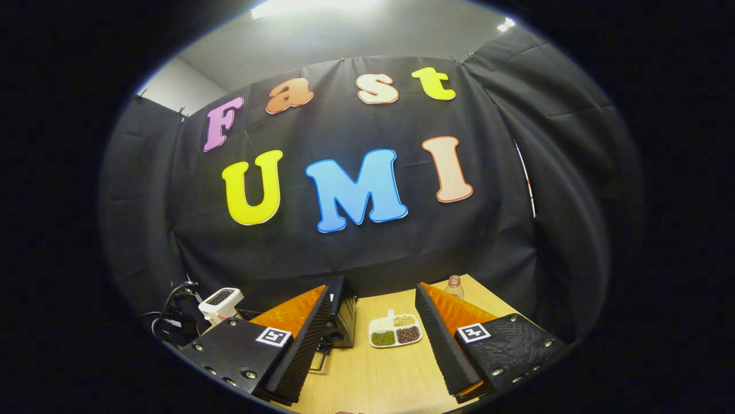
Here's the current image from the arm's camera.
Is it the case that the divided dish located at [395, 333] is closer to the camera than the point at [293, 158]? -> yes
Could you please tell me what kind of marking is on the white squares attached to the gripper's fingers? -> Black square marker patterns
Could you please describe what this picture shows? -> A fisheye view shows two black and orange gripper fingers over a wooden table with a white divided dish of small grains or beans, in front of a black curtain decorated with colorful letters reading "Fast UMI".
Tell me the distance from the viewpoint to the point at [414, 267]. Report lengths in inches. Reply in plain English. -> Its depth is about 26.9 in.
